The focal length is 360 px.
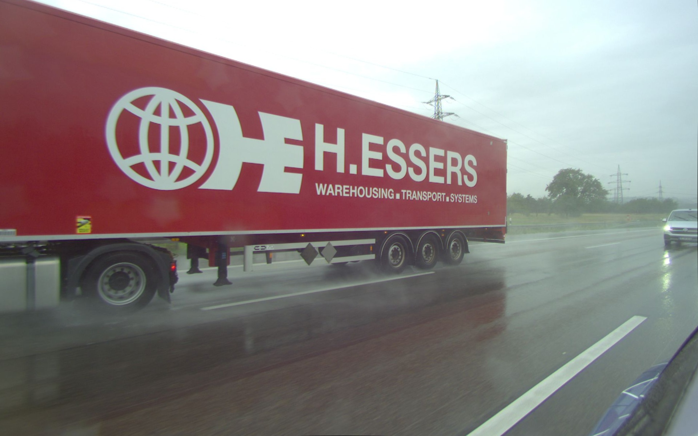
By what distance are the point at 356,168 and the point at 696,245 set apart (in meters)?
20.6

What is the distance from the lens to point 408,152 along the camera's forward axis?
9.08 metres

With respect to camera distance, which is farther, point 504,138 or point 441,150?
point 504,138

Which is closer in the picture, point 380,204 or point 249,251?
point 380,204

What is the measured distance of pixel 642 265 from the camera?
10.8 m

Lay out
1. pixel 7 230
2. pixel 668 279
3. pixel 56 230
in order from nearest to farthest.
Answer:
pixel 7 230
pixel 56 230
pixel 668 279

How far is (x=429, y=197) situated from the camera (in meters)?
9.64

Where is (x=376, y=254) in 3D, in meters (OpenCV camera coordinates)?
(0.74, 0.91, 8.26)

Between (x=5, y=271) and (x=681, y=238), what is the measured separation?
1027 inches

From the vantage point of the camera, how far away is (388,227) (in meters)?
8.59

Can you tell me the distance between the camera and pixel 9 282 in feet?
14.4

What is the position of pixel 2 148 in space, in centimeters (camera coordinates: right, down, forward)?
(-411, -75, 434)

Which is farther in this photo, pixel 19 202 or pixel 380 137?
pixel 380 137

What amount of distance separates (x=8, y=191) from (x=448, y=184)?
9.13m

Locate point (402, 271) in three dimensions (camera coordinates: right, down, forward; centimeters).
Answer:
(144, 138, 896)

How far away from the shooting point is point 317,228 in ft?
23.8

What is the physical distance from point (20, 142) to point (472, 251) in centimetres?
949

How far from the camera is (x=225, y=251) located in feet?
26.1

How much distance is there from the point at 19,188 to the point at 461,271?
26.9 feet

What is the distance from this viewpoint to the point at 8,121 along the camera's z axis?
4.36 metres

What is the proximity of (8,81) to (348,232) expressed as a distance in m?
7.00

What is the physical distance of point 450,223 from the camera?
33.7 feet

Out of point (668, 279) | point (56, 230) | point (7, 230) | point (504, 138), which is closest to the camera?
point (7, 230)
